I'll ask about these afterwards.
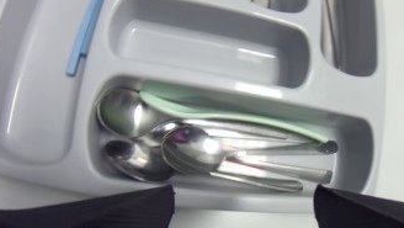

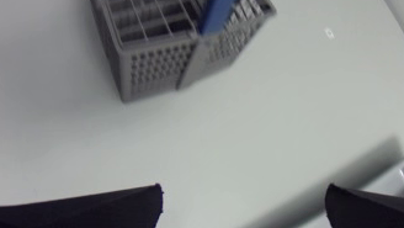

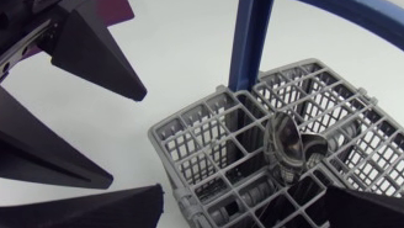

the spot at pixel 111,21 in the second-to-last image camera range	19.9 cm
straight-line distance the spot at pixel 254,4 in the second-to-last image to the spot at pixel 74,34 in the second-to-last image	22.0 cm
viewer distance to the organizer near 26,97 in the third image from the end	17.3 cm
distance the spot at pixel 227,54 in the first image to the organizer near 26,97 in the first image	14.9 cm
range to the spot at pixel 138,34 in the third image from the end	18.3 cm
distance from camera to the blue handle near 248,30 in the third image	15.1 cm
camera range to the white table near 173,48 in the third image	45.1 cm
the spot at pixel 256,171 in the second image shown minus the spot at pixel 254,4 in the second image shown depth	6.7 cm
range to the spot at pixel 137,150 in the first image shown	16.3 cm
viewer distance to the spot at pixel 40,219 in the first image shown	5.1 cm
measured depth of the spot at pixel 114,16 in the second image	20.3 cm
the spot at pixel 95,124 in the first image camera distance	15.2 cm
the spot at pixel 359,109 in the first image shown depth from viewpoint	17.1 cm
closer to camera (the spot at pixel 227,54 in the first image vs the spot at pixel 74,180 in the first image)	the spot at pixel 74,180 in the first image
